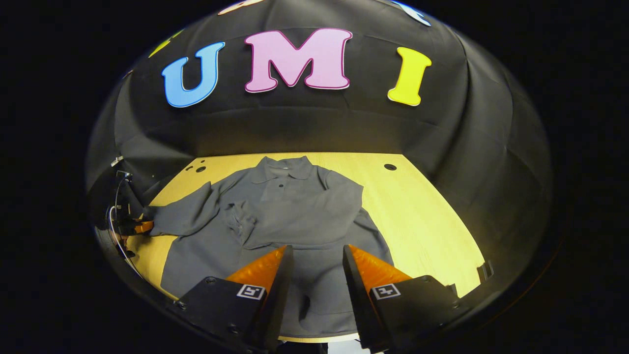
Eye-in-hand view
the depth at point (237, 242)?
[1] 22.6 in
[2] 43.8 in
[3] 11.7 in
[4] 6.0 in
[3]
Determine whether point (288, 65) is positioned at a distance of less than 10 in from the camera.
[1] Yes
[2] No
[2]
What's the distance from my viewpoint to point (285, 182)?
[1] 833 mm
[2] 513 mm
[2]
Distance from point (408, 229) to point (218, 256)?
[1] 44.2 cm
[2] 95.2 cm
[1]
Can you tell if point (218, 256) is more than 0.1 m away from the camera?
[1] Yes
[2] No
[1]
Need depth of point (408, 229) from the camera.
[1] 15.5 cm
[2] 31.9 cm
[2]
